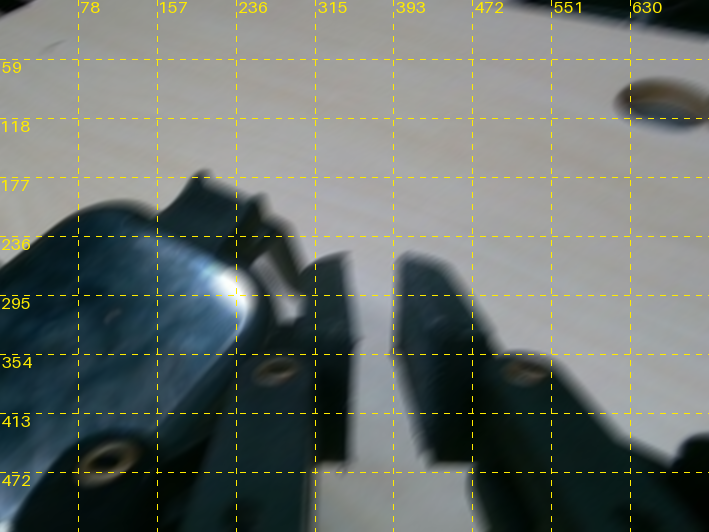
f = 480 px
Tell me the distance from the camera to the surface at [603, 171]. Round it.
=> 25 cm
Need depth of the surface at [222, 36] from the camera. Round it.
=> 38 cm
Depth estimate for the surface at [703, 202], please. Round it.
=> 23 cm
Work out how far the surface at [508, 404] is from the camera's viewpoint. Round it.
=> 6 cm
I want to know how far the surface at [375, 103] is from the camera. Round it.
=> 30 cm
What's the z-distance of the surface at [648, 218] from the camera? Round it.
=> 23 cm
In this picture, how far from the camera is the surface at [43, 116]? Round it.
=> 33 cm
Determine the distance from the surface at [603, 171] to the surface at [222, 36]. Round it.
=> 30 cm
